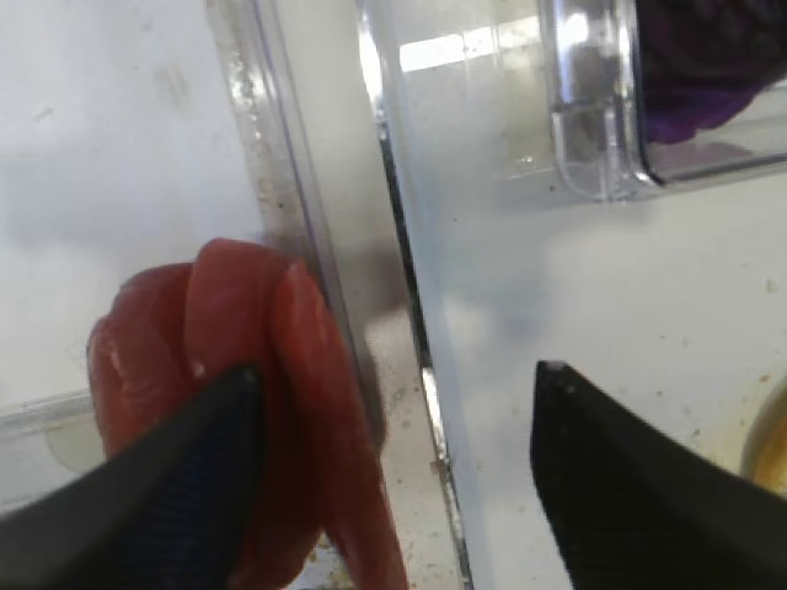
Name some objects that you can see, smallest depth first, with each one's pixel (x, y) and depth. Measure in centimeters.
clear plastic container: [604, 151], 12.1 cm
red rubber glove: [169, 332], 12.2 cm
purple cabbage: [703, 62], 15.2 cm
clear plastic container: [137, 135], 16.0 cm
clear plastic container: [502, 123], 16.4 cm

